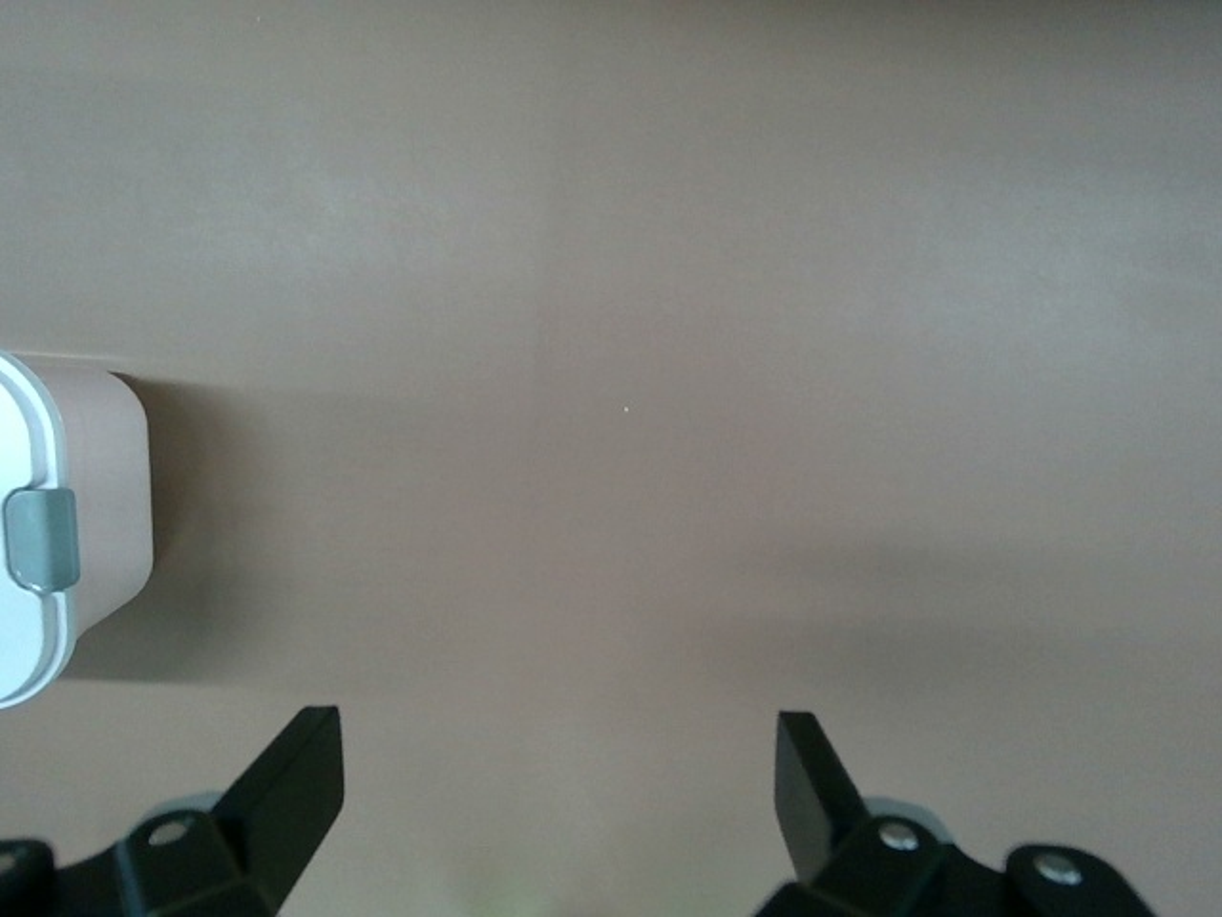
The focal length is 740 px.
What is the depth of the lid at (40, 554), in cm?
47.5
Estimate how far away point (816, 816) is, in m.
0.120
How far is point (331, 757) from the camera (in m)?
0.148
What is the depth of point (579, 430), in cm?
59.9
